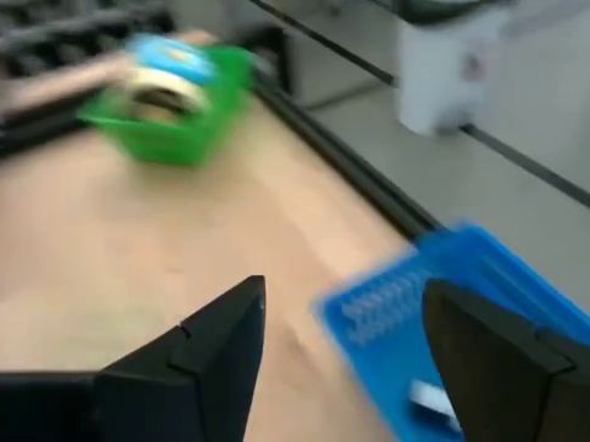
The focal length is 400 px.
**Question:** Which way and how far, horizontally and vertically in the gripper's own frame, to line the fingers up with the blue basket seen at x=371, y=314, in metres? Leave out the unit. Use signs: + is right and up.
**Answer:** (0.029, -0.077)

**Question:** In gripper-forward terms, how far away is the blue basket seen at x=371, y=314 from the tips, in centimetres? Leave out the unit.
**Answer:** 10.4

